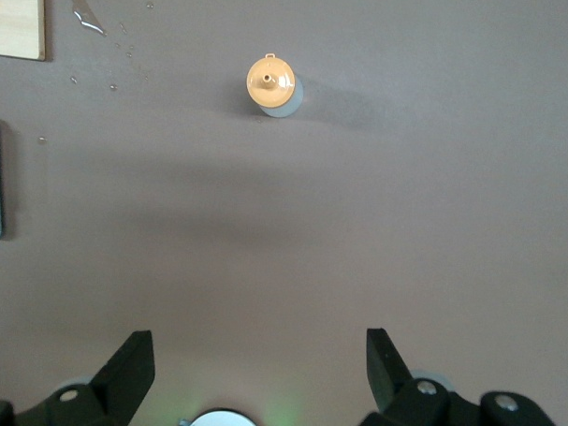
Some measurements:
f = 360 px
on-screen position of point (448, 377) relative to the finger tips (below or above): Below
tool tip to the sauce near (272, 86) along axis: 24.4 centimetres
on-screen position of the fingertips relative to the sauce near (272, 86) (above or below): Below
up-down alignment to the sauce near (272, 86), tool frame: Up by 15.7 centimetres
